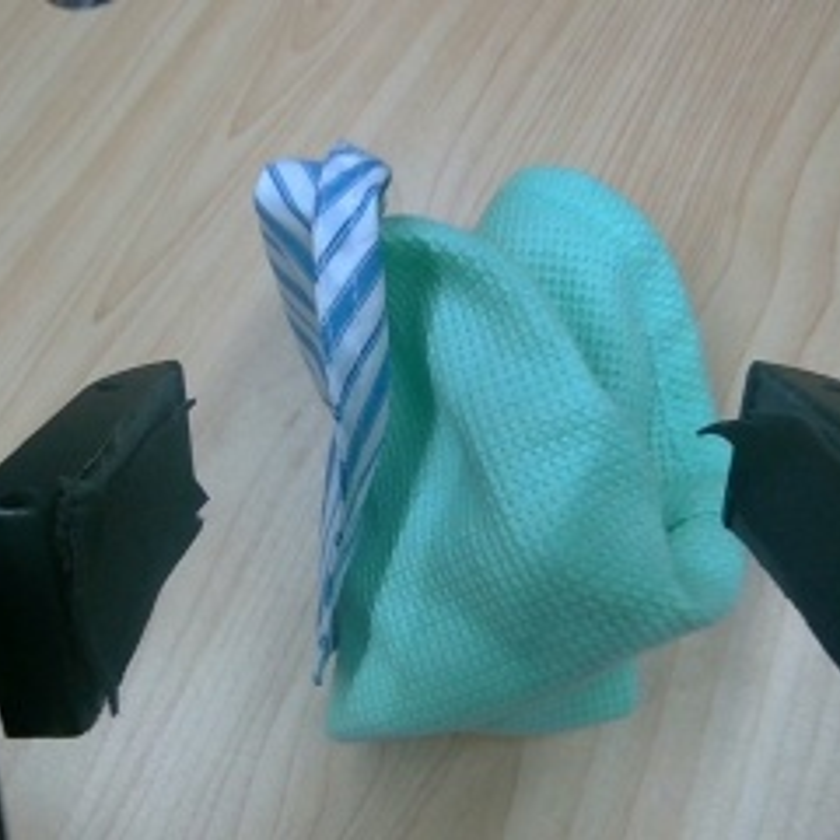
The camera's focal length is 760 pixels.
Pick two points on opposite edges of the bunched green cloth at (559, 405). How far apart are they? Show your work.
Actual span: about 12.7 cm
Endpoints: (526, 731), (584, 175)
Span in pixels = sqrt((584 - 526)^2 + (731 - 175)^2) = 559 px
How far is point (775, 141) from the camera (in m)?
0.220
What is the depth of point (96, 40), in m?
0.275
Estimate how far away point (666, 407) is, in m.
0.182
